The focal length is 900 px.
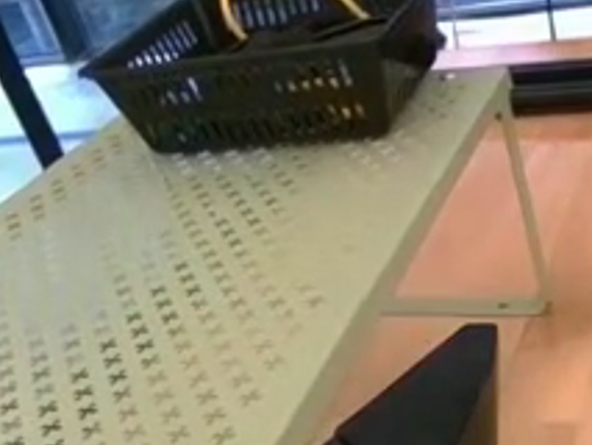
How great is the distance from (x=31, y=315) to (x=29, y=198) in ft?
0.388

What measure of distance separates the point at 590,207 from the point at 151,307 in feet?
1.175

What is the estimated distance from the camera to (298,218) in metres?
0.379

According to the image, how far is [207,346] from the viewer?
0.317 meters

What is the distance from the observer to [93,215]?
1.436 feet

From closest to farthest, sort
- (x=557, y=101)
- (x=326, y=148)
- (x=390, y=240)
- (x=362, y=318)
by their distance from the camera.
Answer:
(x=362, y=318), (x=390, y=240), (x=326, y=148), (x=557, y=101)

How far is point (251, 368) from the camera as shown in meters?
0.297

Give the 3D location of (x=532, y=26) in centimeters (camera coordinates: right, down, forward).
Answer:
(80.5, -67.4, 298.9)

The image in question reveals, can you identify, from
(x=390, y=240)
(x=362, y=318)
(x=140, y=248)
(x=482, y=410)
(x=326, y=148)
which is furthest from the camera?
(x=326, y=148)

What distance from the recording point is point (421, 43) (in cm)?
44.5

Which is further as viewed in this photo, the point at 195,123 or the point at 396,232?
the point at 195,123

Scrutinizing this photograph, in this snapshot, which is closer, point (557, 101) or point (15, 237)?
point (15, 237)

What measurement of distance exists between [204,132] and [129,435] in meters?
0.195

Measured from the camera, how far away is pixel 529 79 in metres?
0.782

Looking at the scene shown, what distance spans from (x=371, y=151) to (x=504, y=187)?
27.7 centimetres

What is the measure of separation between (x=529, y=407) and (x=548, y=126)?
33.6 cm

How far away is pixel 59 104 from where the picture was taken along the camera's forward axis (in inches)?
149.17

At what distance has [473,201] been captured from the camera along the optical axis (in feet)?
2.160

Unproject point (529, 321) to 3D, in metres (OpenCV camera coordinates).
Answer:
(0.137, 0.058, 0.516)

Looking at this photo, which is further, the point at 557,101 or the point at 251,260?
the point at 557,101

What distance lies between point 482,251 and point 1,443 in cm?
36.2

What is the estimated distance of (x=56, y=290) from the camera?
0.385 meters

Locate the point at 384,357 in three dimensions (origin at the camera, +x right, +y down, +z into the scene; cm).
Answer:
(5.4, 7.9, 53.3)
